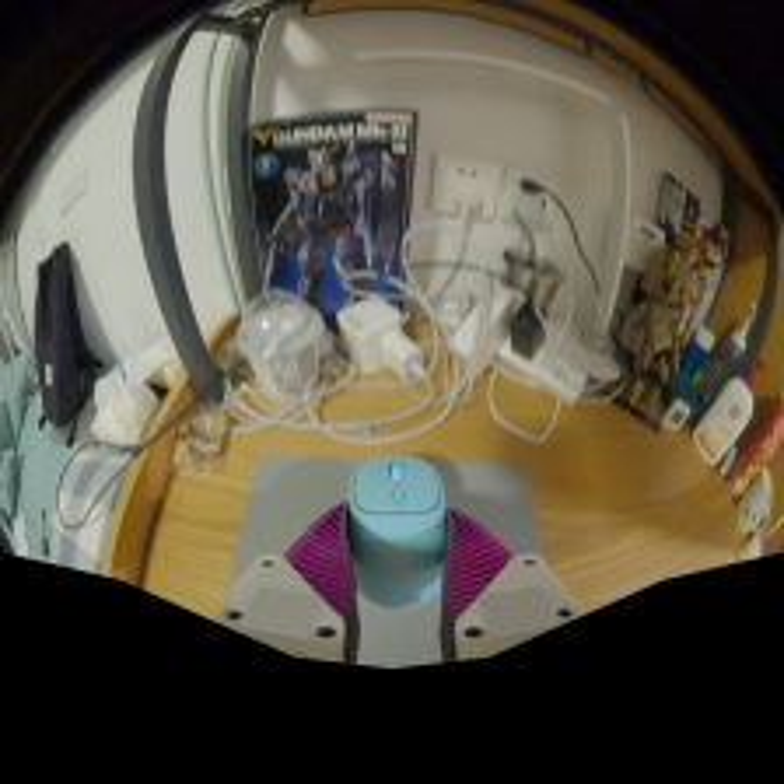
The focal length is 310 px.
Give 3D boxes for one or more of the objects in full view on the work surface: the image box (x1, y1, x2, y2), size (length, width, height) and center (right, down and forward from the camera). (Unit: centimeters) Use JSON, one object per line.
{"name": "crumpled plastic wrapper", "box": [172, 406, 228, 476], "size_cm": [7.8, 6.0, 2.0], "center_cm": [-20.4, 5.3, 27.9]}

